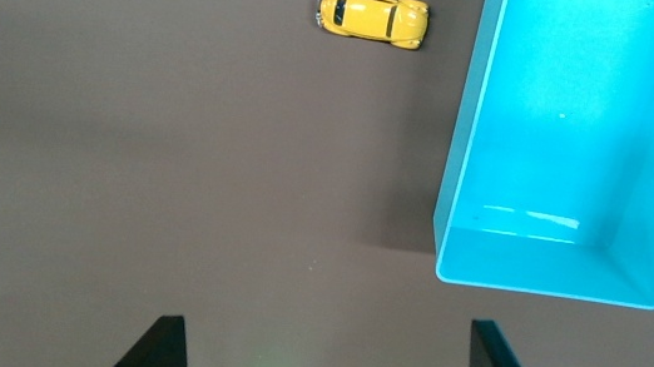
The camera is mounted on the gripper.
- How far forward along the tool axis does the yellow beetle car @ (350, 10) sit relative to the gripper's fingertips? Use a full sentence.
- Along where the gripper points, the separation between its tips and the yellow beetle car @ (350, 10) is 31.4 centimetres.
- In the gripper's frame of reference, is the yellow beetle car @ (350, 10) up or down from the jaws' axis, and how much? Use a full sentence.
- In gripper coordinates, the vertical correction needed to align with the yellow beetle car @ (350, 10) is 15.9 centimetres up.
